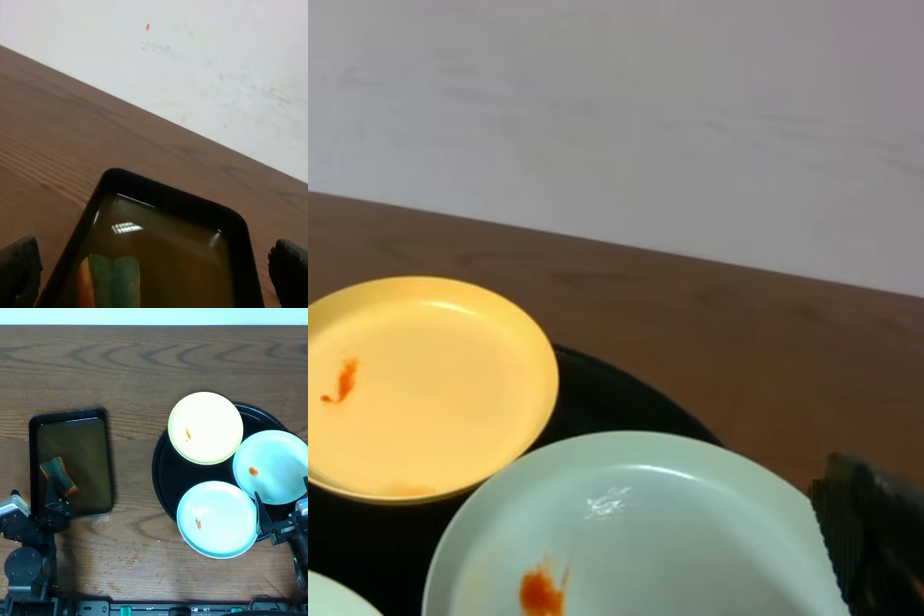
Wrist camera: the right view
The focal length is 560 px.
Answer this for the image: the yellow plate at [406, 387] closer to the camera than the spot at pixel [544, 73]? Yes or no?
Yes
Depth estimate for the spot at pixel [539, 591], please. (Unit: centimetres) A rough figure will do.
24 cm
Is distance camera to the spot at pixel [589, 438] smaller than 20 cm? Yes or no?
No
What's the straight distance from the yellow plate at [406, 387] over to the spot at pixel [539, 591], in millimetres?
154 mm
